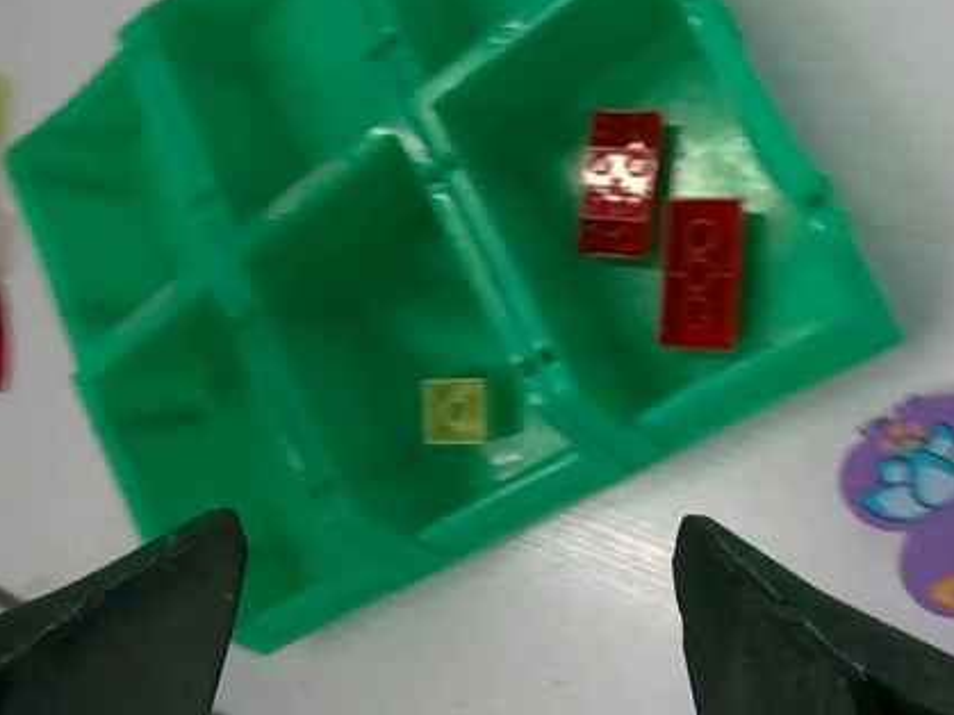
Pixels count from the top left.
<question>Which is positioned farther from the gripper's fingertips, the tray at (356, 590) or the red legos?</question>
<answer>the tray</answer>
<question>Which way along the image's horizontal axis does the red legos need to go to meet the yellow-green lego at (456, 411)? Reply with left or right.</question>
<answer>left</answer>
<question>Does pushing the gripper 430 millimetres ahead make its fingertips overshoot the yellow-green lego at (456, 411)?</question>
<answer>yes</answer>
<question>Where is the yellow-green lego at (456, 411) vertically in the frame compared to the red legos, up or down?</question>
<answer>down</answer>
